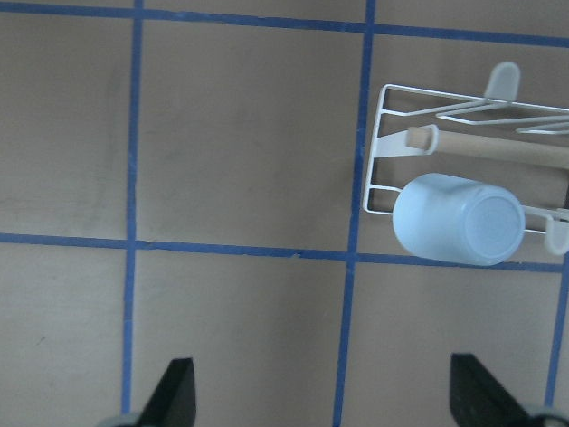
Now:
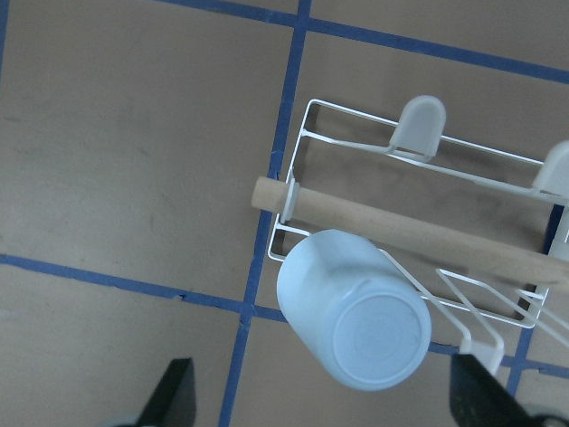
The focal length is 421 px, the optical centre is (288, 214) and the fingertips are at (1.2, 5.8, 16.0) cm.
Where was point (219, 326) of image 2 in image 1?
[330, 274]
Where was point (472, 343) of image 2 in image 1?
[554, 222]
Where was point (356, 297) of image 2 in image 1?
[476, 200]
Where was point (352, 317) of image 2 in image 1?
[475, 215]
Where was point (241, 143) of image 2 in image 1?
[332, 126]
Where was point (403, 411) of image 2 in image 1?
[483, 318]
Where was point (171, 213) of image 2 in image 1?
[283, 189]
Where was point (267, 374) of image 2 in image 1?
[373, 307]
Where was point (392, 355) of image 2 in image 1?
[502, 237]
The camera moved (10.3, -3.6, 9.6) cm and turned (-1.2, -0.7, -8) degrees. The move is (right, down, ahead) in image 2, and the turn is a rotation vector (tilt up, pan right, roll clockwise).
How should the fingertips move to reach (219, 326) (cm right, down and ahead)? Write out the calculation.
In image 1: (330, 274)
Lens distortion: small
Without the rotation = (330, 274) rotated by (1.2, 0.7, 8) degrees = (327, 271)
Parallax in x = 327 - 219 = 108 px
Pixels from centre = 327 - 288 = 39 px
Depth = (focal length * move right - pixels from centre * move ahead) / parallax = (421 * 10.3 - 39 * 9.6) / 108 = (4336.3 - 374.4) / 108 = 3961.9 / 108 = 36.7 cm
Right of the camera = (x - centre x) * depth / focal length = (219 - 288) * 36.7 / 421 = -6.0 cm
Down from the camera = (y - centre y) * depth / focal length = (326 - 214) * 36.7 / 421 = 9.8 cm
From the fingertips = (right, down, depth) - fingertips = (-6.0, 9.8, 36.7) - (1.2, 5.8, 16.0) = (-7.2, 4.0, 20.7) cm
Between the fingers? no
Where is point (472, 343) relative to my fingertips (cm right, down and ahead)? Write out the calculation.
In image 1: (554, 222)
Lens distortion: small
Without the rotation = (554, 222) rotated by (1.2, 0.7, 8) degrees = (558, 251)
Parallax in y = 251 - 343 = -92 px
Pixels from centre = 251 - 214 = 37 px
Depth = (focal length * move down - pixels from centre * move ahead) / parallax = (421 * (-3.6) - 37 * 9.6) / (-92) = (-1515.6 - 355.2) / (-92) = -1870.8 / (-92) = 20.3 cm
Right of the camera = (x - centre x) * depth / focal length = (472 - 288) * 20.3 / 421 = 8.9 cm
Down from the camera = (y - centre y) * depth / focal length = (343 - 214) * 20.3 / 421 = 6.2 cm
From the fingertips = (right, down, depth) - fingertips = (8.9, 6.2, 20.3) - (1.2, 5.8, 16.0) = (7.7, 0.4, 4.3) cm
Between the fingers? no
